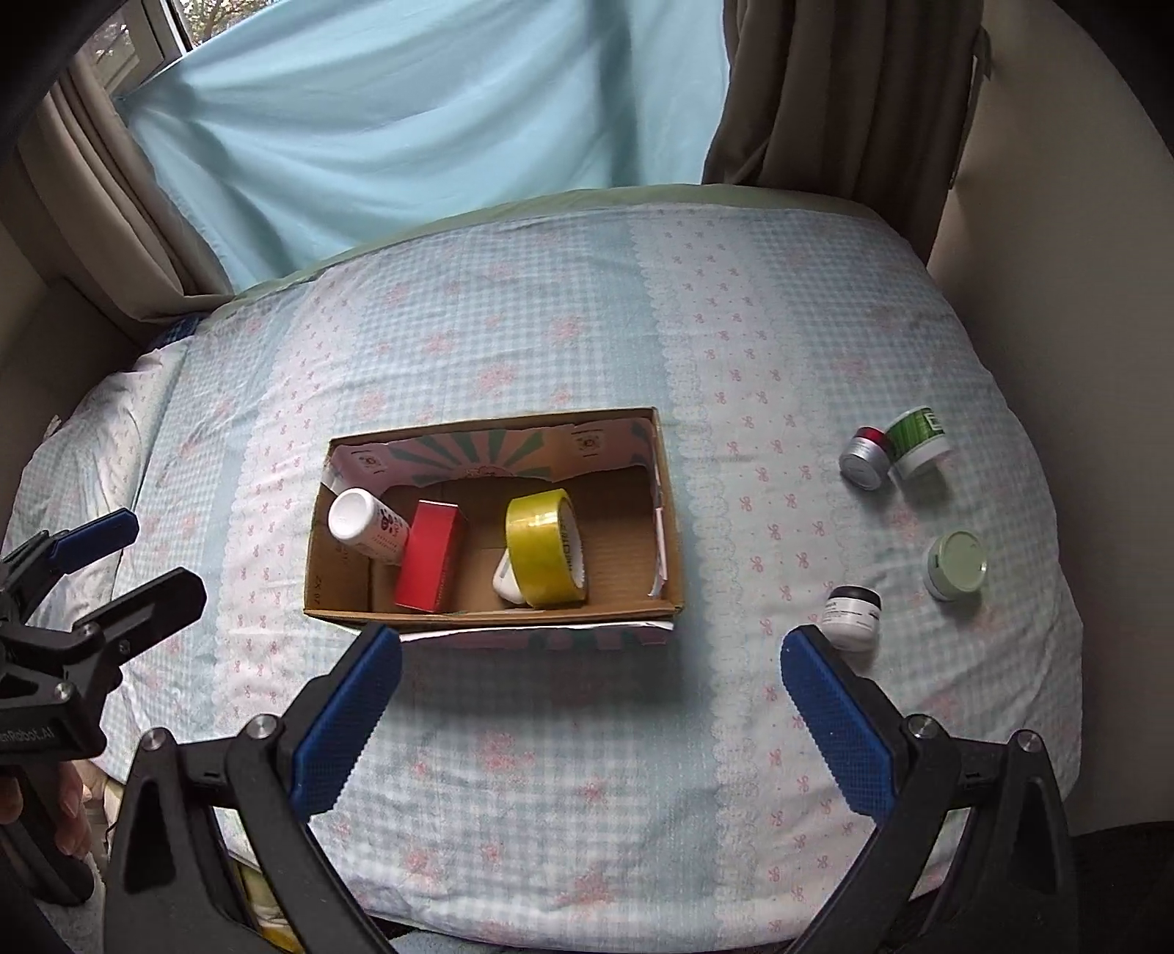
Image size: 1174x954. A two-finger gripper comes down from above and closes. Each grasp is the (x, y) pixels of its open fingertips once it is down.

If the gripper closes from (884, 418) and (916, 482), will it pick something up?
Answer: Yes

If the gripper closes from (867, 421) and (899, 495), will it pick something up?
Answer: Yes

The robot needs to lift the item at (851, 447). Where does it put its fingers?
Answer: [[883, 415], [915, 485]]

